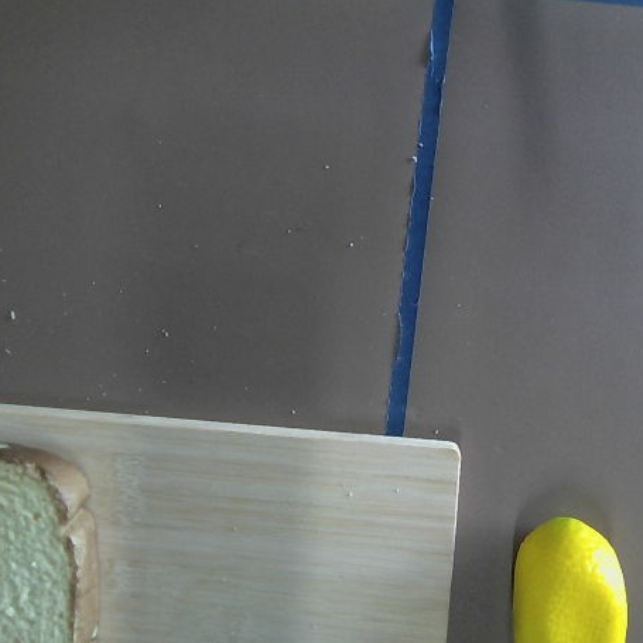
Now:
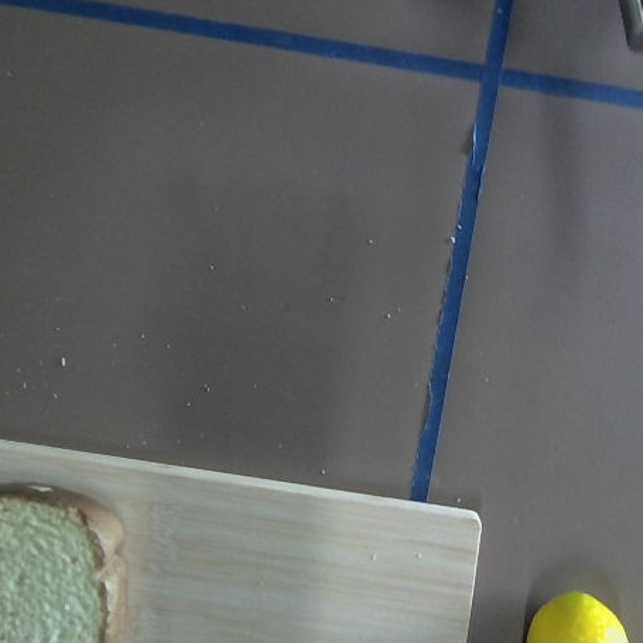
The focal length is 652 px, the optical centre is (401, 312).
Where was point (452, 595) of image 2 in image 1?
[434, 528]
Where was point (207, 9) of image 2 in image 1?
out of view
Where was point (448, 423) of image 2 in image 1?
[421, 353]
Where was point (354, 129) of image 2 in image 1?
[301, 44]
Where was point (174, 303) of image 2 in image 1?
[124, 244]
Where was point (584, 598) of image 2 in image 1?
[571, 522]
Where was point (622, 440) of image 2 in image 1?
[603, 360]
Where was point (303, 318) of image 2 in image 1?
[261, 252]
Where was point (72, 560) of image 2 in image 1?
[35, 516]
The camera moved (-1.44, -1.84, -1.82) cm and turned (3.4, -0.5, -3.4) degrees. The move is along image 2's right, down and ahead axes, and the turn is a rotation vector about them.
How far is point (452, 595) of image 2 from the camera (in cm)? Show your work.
Match in image 1: (434, 528)
Lens distortion: small
With the camera's turn undone = (434, 528) rotated by (-3.4, 0.5, 3.4) degrees = (426, 574)
Disparity in x = 426 - 452 = -26 px
Pixels from centre = 426 - 401 = 25 px
Depth = (focal length · move right - pixels from centre · move ahead) / disparity = (652 · (-1.44) - 25 · (-1.82)) / (-26) = (-938.88 - (-45.5)) / (-26) = -893.38 / (-26) = 34.4 cm
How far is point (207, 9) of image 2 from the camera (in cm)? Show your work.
Match in image 1: out of view, so can't triangulate
Depth ≈ 36.1 cm
